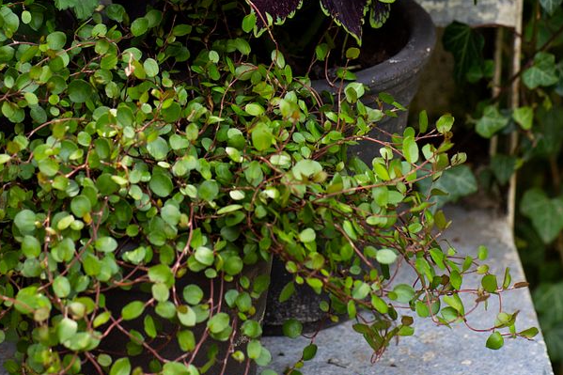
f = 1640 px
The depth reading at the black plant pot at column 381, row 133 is 119.4 cm.
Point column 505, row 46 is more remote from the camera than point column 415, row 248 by 33.9 cm.
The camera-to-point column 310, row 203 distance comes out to 105.9 cm.
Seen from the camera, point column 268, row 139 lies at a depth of 105.2 cm.
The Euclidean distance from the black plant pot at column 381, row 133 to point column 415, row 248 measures 12.5 cm.
